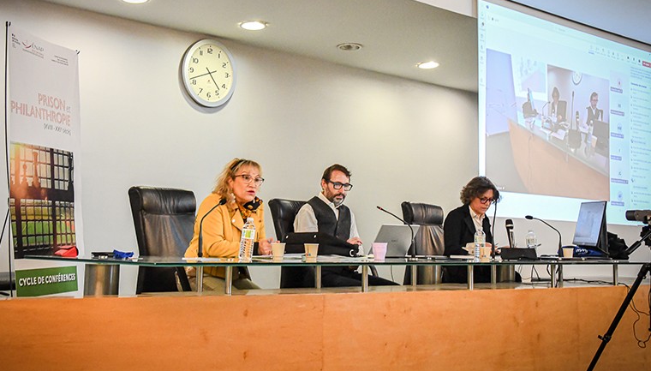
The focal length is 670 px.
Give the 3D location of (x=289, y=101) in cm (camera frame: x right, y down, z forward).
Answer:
(-31, -72, 573)

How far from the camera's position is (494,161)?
4.84 m

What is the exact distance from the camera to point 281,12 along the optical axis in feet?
15.5

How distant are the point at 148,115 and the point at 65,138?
1.98m

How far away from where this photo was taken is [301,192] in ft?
18.9

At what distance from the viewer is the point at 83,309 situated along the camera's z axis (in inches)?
73.7

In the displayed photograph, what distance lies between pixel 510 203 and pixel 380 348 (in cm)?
303

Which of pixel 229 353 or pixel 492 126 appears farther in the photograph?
pixel 492 126

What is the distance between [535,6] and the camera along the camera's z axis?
515 centimetres

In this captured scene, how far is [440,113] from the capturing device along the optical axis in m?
6.86

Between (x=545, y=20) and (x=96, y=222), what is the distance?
3.71 m

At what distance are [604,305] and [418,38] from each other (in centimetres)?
297

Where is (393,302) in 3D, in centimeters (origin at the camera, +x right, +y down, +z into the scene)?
(23, 39, 226)

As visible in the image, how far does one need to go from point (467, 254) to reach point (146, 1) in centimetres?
266

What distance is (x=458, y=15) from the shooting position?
488cm

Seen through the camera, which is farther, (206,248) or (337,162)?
(337,162)

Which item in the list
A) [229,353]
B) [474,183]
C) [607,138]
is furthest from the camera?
[607,138]

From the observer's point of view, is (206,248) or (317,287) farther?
(206,248)

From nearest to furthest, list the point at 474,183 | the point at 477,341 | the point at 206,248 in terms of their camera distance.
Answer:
the point at 477,341, the point at 206,248, the point at 474,183

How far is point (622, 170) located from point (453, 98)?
1.93 m

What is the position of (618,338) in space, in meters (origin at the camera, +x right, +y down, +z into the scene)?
(1.31, 0.69, 2.99)

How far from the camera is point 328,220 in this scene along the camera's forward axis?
397 cm

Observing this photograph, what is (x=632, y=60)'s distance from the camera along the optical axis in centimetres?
590
